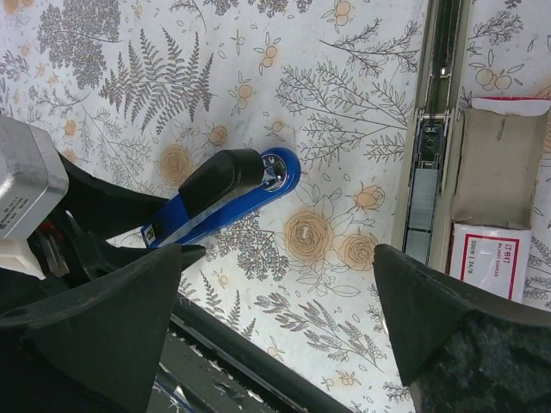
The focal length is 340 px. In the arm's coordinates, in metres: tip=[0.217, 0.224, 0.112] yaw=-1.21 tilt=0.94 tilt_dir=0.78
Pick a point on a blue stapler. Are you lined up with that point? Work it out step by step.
Blue stapler: at (238, 181)
Spot straight below the gripper: (350, 230)
Gap right in the image ≈ -0.050 m
Gap up in the image ≈ 0.034 m
Image right, in the arm's axes = (cos(yaw), sin(yaw)) = (cos(-1.21), sin(-1.21)) = (0.353, -0.936)
Image up, in the arm's axes = (-sin(yaw), cos(yaw)) = (0.936, 0.353)
Move = gap right · image right + gap up · image up = -0.050 · (0.353, -0.936) + 0.034 · (0.936, 0.353) = (0.014, 0.059) m
Goal = tip + move = (0.217, 0.224) + (0.014, 0.059) = (0.231, 0.283) m
Distance to move = √(0.014² + 0.059²) = 0.061 m
Lined up (within 0.02 m)? 0.061 ≥ 0.02, so no
